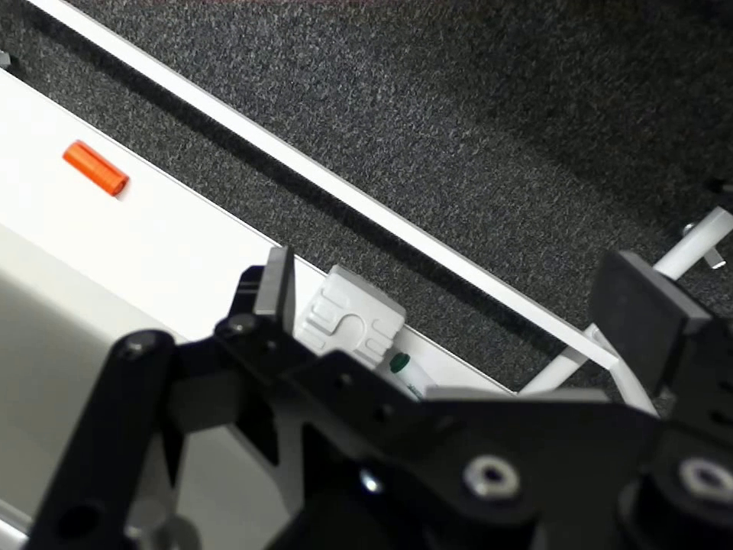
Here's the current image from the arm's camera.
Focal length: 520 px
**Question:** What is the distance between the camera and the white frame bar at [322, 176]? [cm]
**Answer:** 90.0

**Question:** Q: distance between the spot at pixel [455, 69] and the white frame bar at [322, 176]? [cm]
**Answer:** 29.3

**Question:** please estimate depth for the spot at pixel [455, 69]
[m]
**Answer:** 0.913

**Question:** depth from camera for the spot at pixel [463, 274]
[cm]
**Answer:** 95.6

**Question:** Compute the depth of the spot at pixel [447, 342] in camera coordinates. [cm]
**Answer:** 109.5

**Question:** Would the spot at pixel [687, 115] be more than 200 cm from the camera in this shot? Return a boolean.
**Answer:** false

